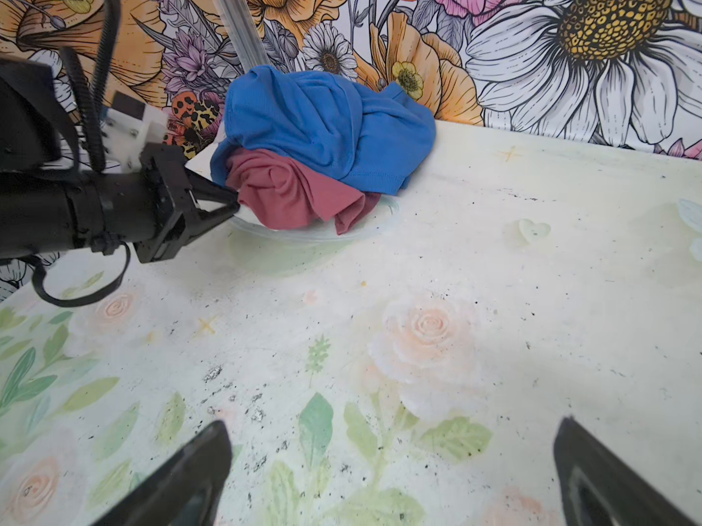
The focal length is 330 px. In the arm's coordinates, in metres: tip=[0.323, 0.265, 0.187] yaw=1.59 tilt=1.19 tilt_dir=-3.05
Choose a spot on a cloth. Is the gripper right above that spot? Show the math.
Cloth: pixel (359, 133)
Where the gripper would land: (434, 505)
Error right in the image ≈ -0.059 m
Error up in the image ≈ 0.364 m
Image right, in the arm's axes = (cos(yaw), sin(yaw)) = (cos(1.59), sin(1.59)) = (-0.019, 1.000)
Image up, in the arm's axes = (-sin(yaw), cos(yaw)) = (-1.000, -0.019)
Move = error right × image right + error up × image up = -0.059 × (-0.019, 1.000) + 0.364 × (-1.000, -0.019) = (-0.363, -0.066) m
New position = tip + move = (0.323, 0.265) + (-0.363, -0.066) = (-0.040, 0.199) m
Distance to move = √((-0.363)² + (-0.066)²) = 0.369 m
Lined up (within 0.02 m)? 0.369 ≥ 0.02, so no
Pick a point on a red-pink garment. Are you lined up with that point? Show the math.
Red-pink garment: pixel (288, 194)
Where the gripper would land: (434, 505)
Error right in the image ≈ -0.148 m
Error up in the image ≈ 0.288 m
Image right, in the arm's axes = (cos(yaw), sin(yaw)) = (cos(1.59), sin(1.59)) = (-0.019, 1.000)
Image up, in the arm's axes = (-sin(yaw), cos(yaw)) = (-1.000, -0.019)
Move = error right × image right + error up × image up = -0.148 × (-0.019, 1.000) + 0.288 × (-1.000, -0.019) = (-0.285, -0.153) m
New position = tip + move = (0.323, 0.265) + (-0.285, -0.153) = (0.038, 0.112) m
Distance to move = √((-0.285)² + (-0.153)²) = 0.323 m
Lined up (within 0.02 m)? 0.323 ≥ 0.02, so no
